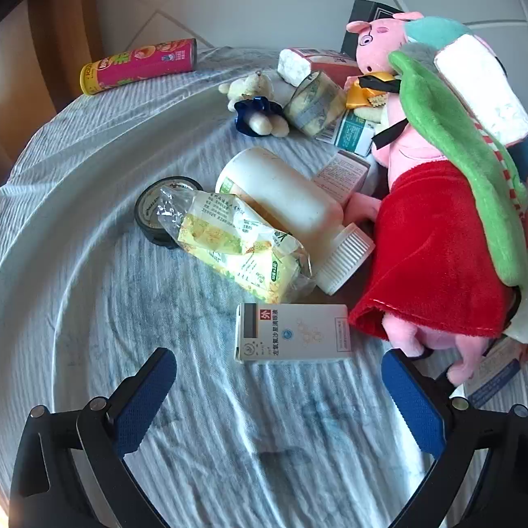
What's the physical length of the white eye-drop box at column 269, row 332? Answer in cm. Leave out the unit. 6.2
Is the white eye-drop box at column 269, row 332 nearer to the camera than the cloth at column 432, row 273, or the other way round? cloth
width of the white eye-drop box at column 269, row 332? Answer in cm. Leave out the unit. 3.0
